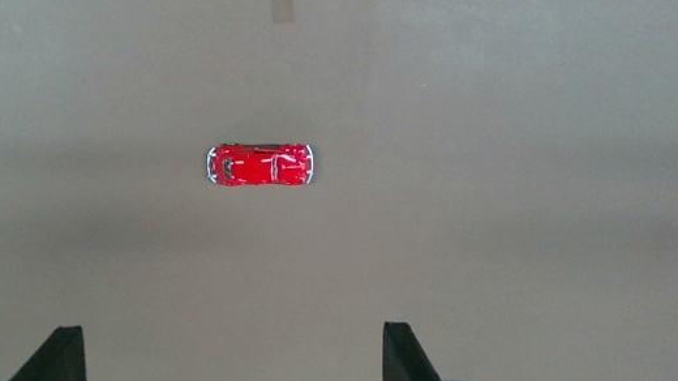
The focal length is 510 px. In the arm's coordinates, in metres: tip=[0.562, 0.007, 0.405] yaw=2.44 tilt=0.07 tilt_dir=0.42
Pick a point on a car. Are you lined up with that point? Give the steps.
Car: at (234, 163)
Where the gripper would land: (270, 143)
Error right in the image: about -0.039 m
Error up in the image: about -0.019 m
Image right, in the arm's axes = (cos(yaw), sin(yaw)) = (cos(2.44), sin(2.44)) = (-0.764, 0.645)
Image up, in the arm's axes = (-sin(yaw), cos(yaw)) = (-0.645, -0.764)
Move = error right * image right + error up * image up = -0.039 * (-0.764, 0.645) + (-0.019) * (-0.645, -0.764) = (0.042, -0.011) m
Goal = tip + move = (0.562, 0.007) + (0.042, -0.011) = (0.604, -0.004) m
Length of the move = sqrt(0.042^2 + (-0.011)^2) = 0.043 m
Lined up (within 0.02 m)? 0.043 >= 0.02, so no
